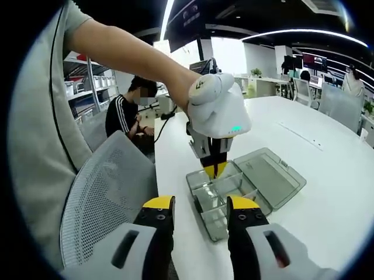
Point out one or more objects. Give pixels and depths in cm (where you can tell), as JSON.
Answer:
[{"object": "box", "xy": [219, 225], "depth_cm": 19.7}, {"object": "white table", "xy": [328, 192]}, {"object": "person", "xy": [125, 120]}]

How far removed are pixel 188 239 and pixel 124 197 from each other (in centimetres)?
16.0

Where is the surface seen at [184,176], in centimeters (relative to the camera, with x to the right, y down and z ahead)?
(-3.4, 9.4, 33.0)

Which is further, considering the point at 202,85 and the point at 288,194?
the point at 288,194

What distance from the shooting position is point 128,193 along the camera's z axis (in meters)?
0.238

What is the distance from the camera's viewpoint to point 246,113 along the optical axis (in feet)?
0.440

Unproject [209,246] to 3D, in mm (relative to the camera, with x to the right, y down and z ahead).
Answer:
(24, 188, 162)

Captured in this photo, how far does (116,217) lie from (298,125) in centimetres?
78.7

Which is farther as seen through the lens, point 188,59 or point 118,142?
point 188,59

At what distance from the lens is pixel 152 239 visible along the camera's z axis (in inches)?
1.89

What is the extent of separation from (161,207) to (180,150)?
36.0 centimetres

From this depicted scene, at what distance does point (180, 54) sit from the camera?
3351 millimetres

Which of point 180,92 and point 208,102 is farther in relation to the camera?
point 180,92

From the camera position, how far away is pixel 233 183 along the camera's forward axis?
0.256 meters

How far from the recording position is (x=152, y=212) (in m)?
0.077

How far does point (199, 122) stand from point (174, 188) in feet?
0.715

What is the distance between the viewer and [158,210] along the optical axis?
7.9 centimetres

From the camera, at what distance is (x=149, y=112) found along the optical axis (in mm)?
3715
